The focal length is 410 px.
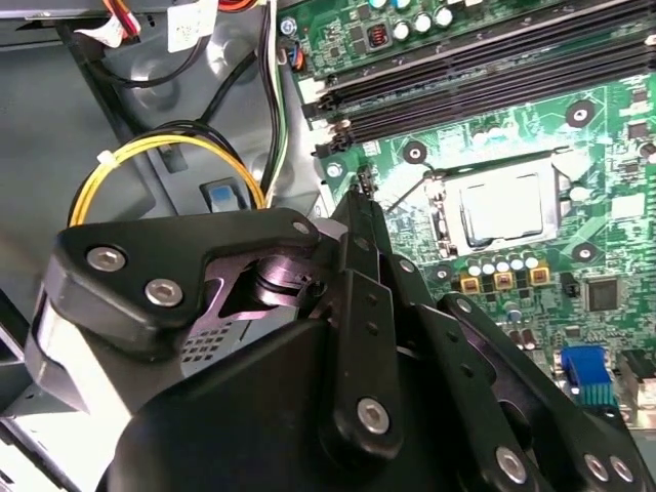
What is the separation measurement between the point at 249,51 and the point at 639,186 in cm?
20.4

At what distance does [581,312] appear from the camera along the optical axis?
9.21 inches

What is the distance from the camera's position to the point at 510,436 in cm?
7.3

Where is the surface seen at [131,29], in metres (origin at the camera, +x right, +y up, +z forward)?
(-0.074, 0.081, 0.151)

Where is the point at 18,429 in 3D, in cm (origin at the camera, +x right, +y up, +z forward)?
(-10.5, -6.4, 13.7)

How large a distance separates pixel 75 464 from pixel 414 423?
135 mm

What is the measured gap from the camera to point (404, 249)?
0.779 feet

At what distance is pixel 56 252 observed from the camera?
0.070m

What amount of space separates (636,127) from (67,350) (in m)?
0.226

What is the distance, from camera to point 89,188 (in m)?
0.160

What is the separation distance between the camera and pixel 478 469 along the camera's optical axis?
0.063 meters

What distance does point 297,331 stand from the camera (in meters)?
0.084

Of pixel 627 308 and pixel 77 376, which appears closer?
pixel 77 376

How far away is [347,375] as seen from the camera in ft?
0.227

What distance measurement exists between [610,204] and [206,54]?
0.221 m

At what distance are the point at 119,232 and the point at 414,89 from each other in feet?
0.513

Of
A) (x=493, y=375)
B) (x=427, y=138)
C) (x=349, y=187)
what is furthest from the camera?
(x=349, y=187)

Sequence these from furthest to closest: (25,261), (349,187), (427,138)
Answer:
(349,187), (427,138), (25,261)

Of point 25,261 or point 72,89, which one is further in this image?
point 72,89

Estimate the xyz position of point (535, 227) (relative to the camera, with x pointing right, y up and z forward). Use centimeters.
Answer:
(10.8, 0.9, 20.9)

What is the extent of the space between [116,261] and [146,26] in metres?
0.185

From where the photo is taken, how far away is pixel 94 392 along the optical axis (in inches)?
2.71

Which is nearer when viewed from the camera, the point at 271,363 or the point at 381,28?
the point at 271,363
